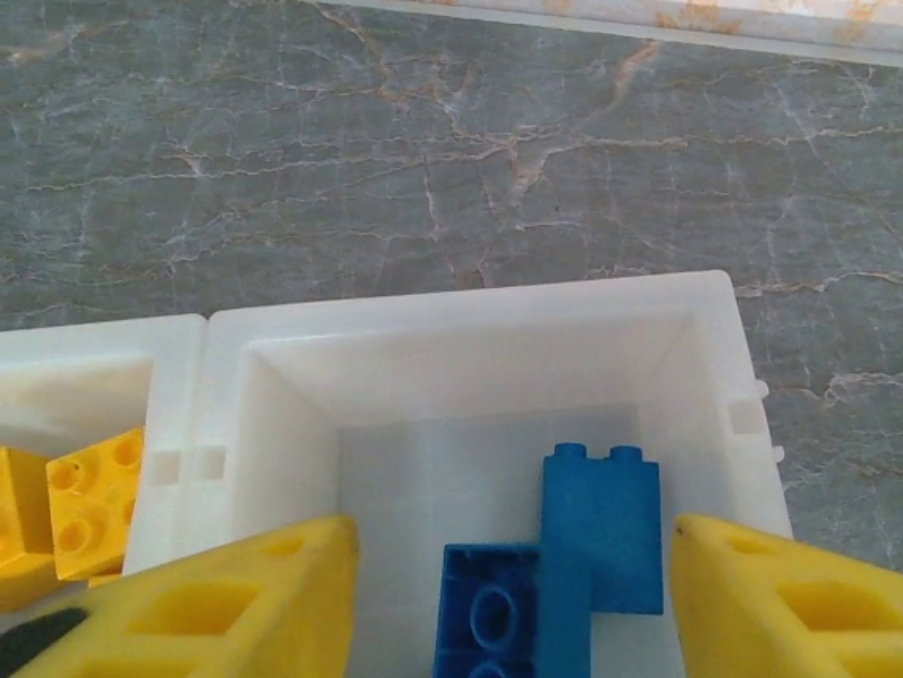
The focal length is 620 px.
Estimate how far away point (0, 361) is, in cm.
13.8
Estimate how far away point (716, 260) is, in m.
0.233
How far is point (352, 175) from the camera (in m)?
0.252
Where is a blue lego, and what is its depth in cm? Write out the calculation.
Position in the image: (487, 590)
Edges: (440, 619), (535, 623)
Apparent size = √((535 − 440)² + (623 − 619)²) = 95 px
Real size ≈ 2.3 cm
Depth = focal length × real size / apparent size = 620 × 2.3 / 95 = 15.0 cm
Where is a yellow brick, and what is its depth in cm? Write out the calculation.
Position in the image: (92, 482)
Edges: (94, 445), (94, 574)
Apparent size = 574 − 445 = 129 px
Real size ≈ 3.2 cm
Depth = focal length × real size / apparent size = 620 × 3.2 / 129 = 15.4 cm
